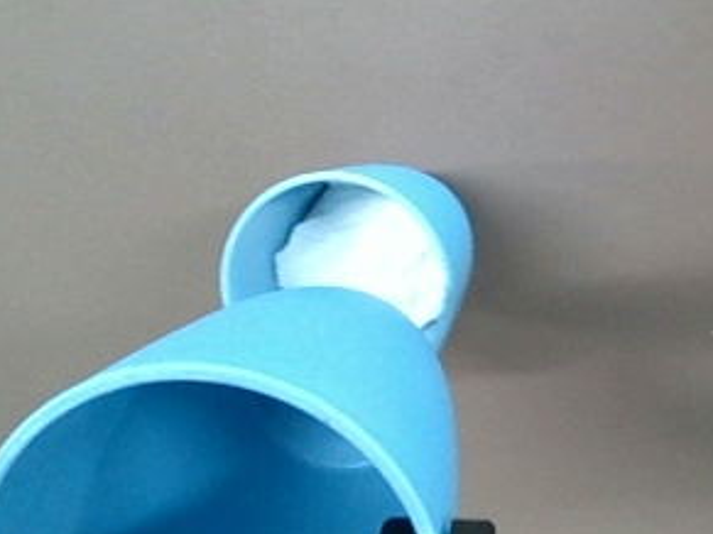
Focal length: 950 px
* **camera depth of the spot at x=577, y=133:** 388 millimeters
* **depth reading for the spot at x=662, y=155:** 380 millimeters
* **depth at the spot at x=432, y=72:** 400 millimeters
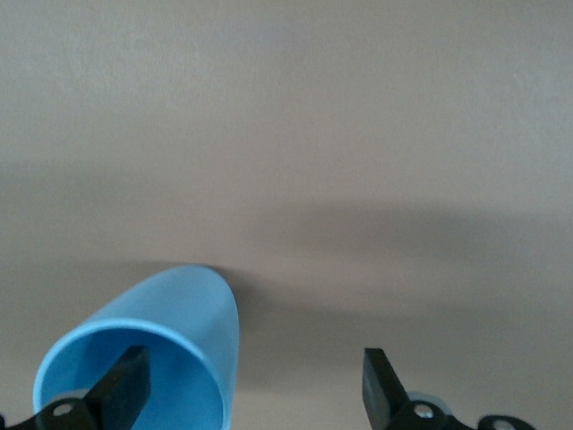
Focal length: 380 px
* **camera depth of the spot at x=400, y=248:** 249 millimeters
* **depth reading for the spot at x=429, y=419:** 101 millimeters
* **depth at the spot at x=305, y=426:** 275 millimeters
